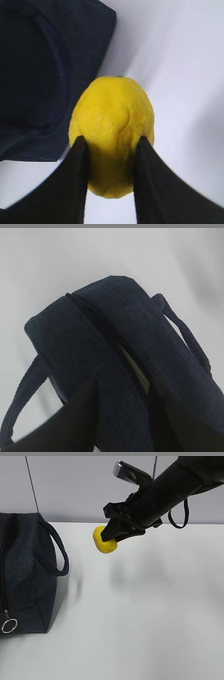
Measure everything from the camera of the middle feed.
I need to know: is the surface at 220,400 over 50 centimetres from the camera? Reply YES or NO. NO
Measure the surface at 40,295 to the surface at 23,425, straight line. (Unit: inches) 7.8 inches
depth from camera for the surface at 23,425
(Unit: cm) 35.2 centimetres
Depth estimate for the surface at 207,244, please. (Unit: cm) 41.9 centimetres
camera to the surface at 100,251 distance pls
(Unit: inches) 15.5 inches
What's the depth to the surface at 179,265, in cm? 40.8 centimetres
